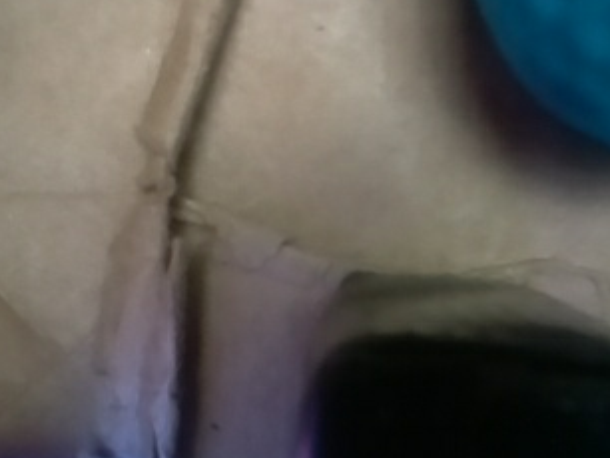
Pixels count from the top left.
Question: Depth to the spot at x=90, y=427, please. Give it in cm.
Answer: Looks like 8.0 centimeters.

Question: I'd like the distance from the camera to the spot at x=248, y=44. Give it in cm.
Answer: Roughly 7.9 centimeters.

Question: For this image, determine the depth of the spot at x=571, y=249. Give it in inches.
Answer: It's roughly 3.2 inches from the lens.

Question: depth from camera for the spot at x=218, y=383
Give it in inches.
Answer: Looks like 3.2 inches.

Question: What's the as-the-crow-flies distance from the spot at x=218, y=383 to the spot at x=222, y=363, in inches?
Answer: Estimated: 0.1 inches.

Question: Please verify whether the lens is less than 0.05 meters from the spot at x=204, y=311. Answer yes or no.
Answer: no

